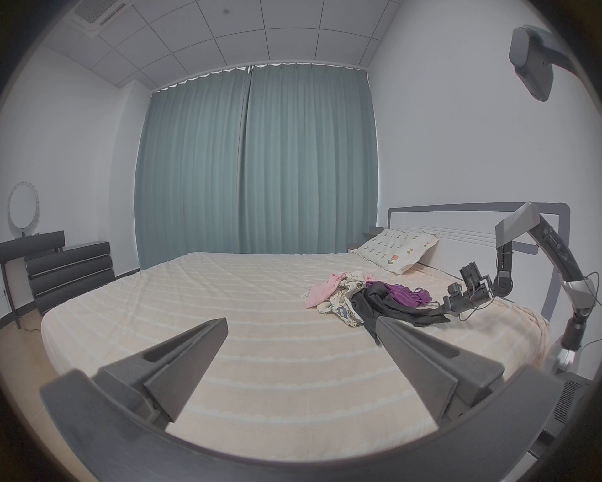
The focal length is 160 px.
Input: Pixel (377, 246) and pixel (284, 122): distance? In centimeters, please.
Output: About 171 cm
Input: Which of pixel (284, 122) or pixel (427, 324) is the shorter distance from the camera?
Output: Pixel (427, 324)
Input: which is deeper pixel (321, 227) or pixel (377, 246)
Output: Pixel (321, 227)
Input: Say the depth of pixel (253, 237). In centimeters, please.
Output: About 184 cm
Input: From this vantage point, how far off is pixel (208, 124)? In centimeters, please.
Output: About 161 cm
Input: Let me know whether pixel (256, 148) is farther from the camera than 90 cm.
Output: Yes
